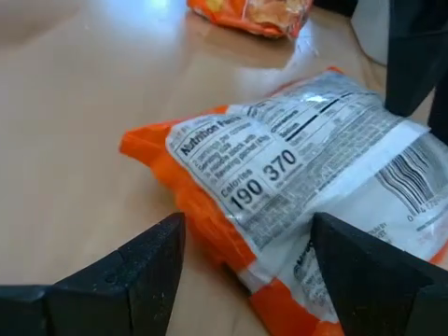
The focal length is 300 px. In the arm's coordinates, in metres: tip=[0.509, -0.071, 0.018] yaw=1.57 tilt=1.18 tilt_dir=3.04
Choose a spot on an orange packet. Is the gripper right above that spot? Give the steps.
Orange packet: at (320, 187)
Spot straight below the gripper: (248, 223)
Gap right in the picture: about 0.024 m
Gap up in the picture: about 0.010 m
Picture right, in the arm's axes = (cos(yaw), sin(yaw)) = (cos(1.57), sin(1.57)) = (0.001, 1.000)
Picture up, in the arm's axes = (-sin(yaw), cos(yaw)) = (-1.000, 0.001)
Move = gap right * picture right + gap up * picture up = 0.024 * (0.001, 1.000) + 0.010 * (-1.000, 0.001) = (-0.010, 0.024) m
Target = tip + move = (0.509, -0.071) + (-0.010, 0.024) = (0.499, -0.047) m
Length of the move = sqrt((-0.010)^2 + 0.024^2) = 0.026 m
Lined up (within 0.02 m)? 0.026 >= 0.02, so no
